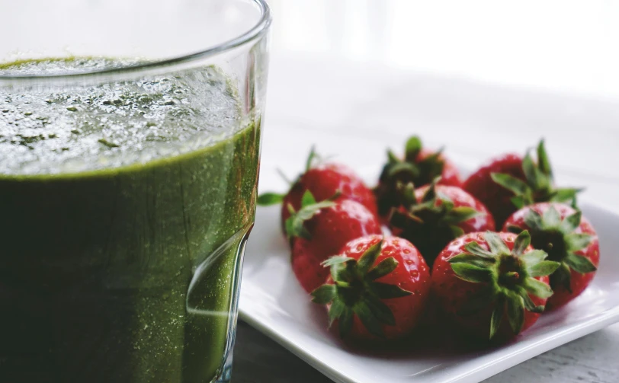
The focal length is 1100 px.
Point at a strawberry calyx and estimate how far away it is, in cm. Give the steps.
Pixel: (505, 278)
Edge pixels: (466, 244), (542, 311)
Size in the image = √((542 - 466)² + (311 - 244)²) = 101 px
Real size ≈ 2.8 cm
Distance from the camera = focal length × real size / size in the image = 1100 × 2.8 / 101 = 30.5 cm
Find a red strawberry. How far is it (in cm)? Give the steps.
Pixel: (492, 284)
Edge pixels: (432, 281), (550, 287)
Size in the image = √((550 - 432)² + (287 - 281)²) = 118 px
Real size ≈ 3.3 cm
Distance from the camera = focal length × real size / size in the image = 1100 × 3.3 / 118 = 30.8 cm
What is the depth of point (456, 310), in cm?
31.3
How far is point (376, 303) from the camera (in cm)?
31.1
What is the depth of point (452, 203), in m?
0.34
